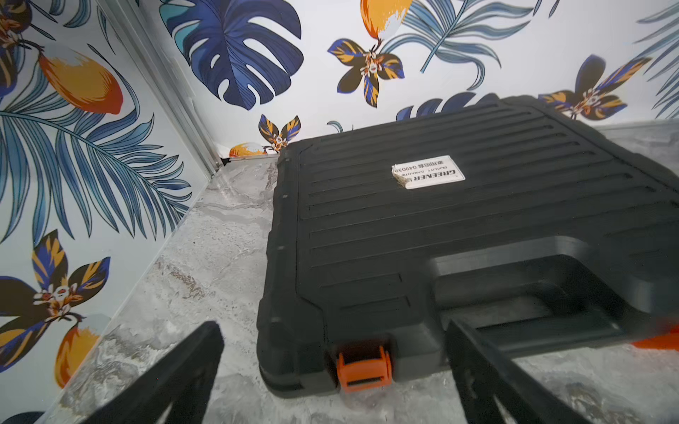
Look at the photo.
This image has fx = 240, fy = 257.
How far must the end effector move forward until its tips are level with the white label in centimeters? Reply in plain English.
Estimated 17.0 centimeters.
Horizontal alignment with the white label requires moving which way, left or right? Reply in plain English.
Right!
